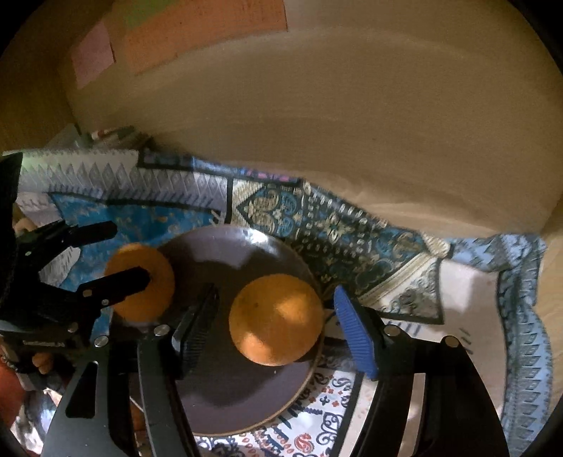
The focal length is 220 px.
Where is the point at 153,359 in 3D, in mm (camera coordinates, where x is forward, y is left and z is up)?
(52, 41, -42)

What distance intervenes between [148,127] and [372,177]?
11.39 inches

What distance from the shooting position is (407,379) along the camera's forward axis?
4.5cm

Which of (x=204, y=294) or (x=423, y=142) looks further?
(x=423, y=142)

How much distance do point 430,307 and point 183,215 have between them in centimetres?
29.4

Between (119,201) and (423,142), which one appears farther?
(119,201)

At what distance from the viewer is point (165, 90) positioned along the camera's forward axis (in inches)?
7.41

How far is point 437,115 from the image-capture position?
4.88 inches

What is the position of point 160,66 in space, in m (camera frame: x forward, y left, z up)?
(0.164, 0.133, 0.183)

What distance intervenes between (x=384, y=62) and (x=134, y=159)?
0.861 feet

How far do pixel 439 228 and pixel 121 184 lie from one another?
353mm

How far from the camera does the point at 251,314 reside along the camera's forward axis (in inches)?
4.71

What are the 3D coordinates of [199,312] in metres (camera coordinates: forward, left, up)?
(0.082, 0.034, -0.035)

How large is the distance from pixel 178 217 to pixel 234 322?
0.180 meters

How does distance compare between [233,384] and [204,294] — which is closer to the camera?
[204,294]

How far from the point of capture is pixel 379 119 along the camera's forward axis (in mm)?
150

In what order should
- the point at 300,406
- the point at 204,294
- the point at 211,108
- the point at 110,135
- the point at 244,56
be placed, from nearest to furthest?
the point at 204,294, the point at 300,406, the point at 244,56, the point at 211,108, the point at 110,135

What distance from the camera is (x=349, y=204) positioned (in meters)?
0.198

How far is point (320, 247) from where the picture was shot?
8.89 inches

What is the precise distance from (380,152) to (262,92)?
11.7 centimetres

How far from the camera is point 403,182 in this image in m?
0.181

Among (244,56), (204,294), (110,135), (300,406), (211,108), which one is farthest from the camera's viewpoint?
(110,135)

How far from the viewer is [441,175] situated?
157 mm
